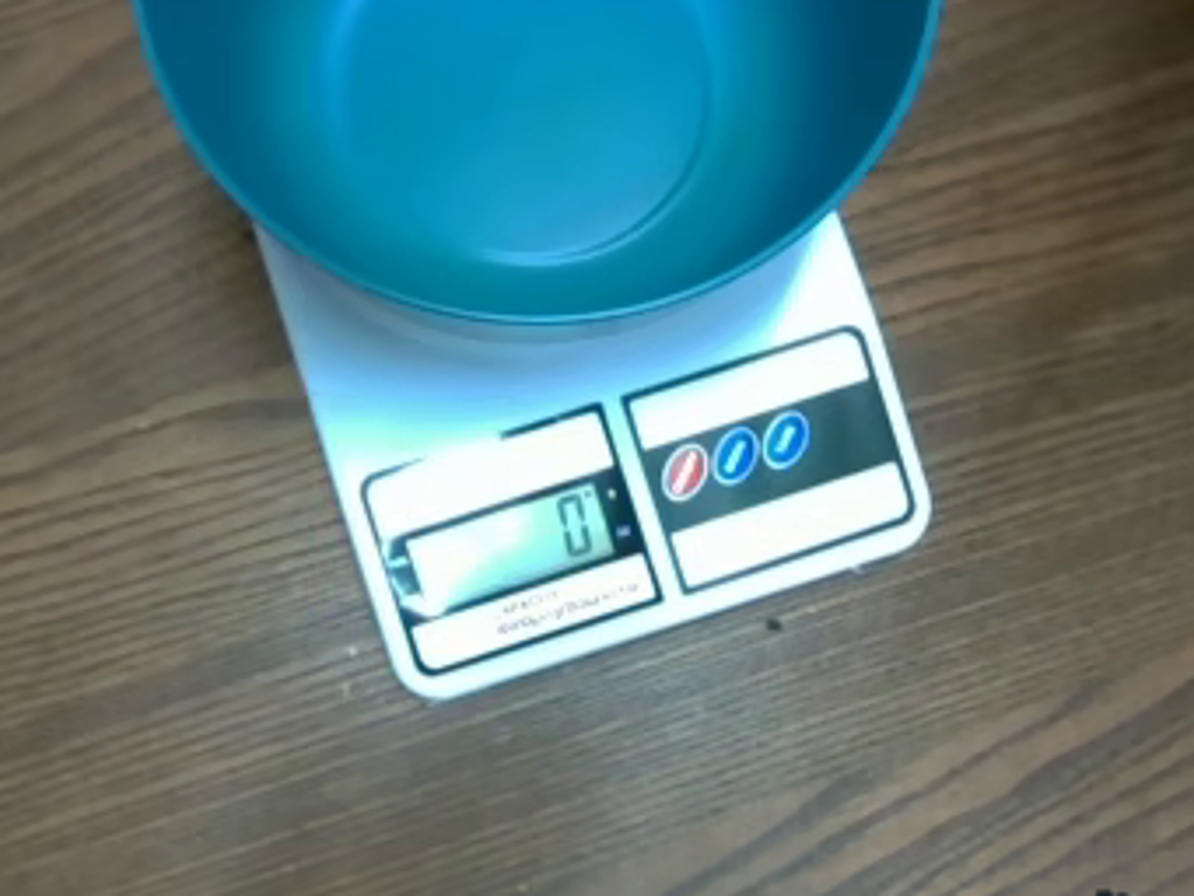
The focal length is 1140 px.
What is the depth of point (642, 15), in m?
0.295
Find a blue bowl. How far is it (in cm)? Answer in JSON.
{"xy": [537, 127], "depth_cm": 29.5}
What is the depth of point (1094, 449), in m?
0.326
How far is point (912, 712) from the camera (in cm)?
31.7
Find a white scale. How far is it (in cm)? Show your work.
Location: (614, 474)
Edge pixels: (334, 474), (873, 309)
Size in pixels = sqrt((873 - 334)^2 + (474 - 309)^2) = 564 px
Real size: about 15.1 cm
Depth = focal length * real size / size in pixels = 1140 * 15.1 / 564 = 30.5 cm
